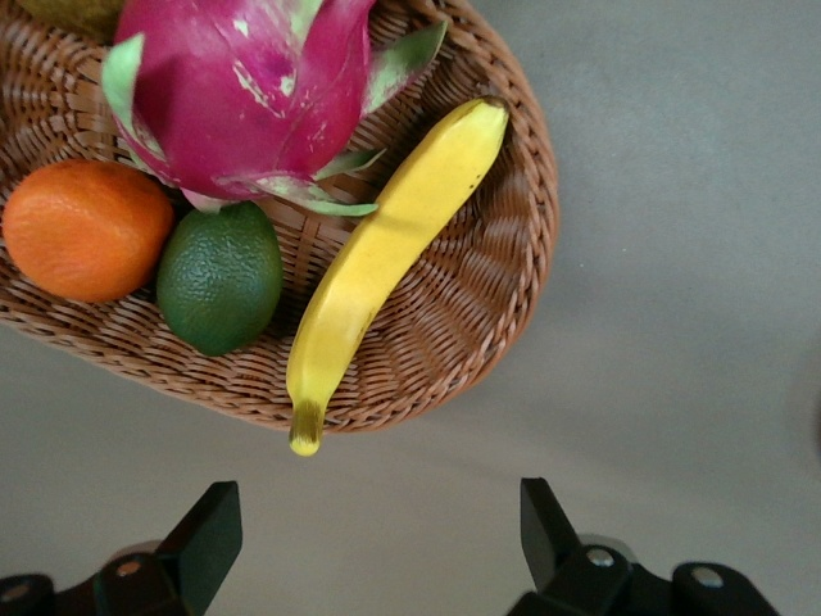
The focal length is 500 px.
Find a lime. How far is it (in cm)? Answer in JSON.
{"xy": [221, 263], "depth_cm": 24.3}
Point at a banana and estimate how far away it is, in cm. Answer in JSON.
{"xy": [431, 185], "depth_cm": 23.4}
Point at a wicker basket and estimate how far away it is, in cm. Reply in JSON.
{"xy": [463, 304], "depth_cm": 29.1}
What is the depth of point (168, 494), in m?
0.376
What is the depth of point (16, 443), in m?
0.355
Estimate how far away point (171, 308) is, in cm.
25.1
